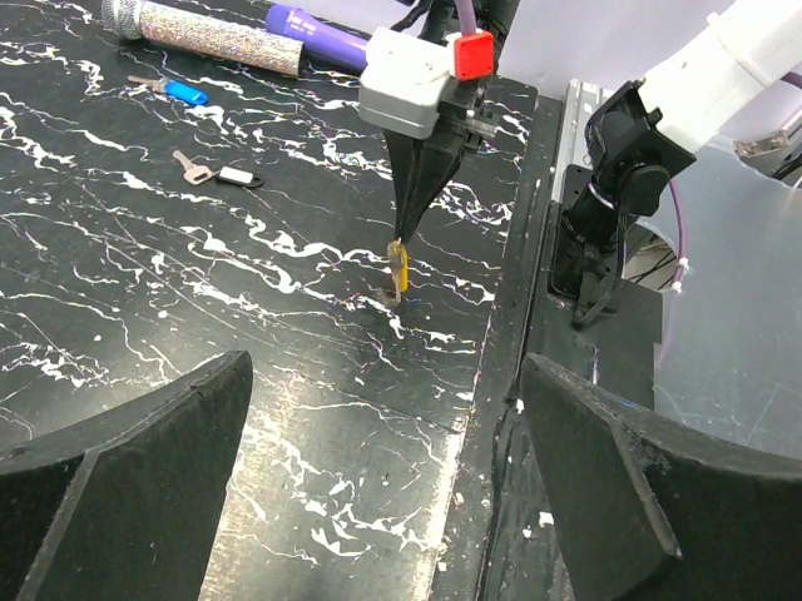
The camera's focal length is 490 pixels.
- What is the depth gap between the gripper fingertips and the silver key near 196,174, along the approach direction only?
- 32.2 centimetres
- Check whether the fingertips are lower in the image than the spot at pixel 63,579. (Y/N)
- N
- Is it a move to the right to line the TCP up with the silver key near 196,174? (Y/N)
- N
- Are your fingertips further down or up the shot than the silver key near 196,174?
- down
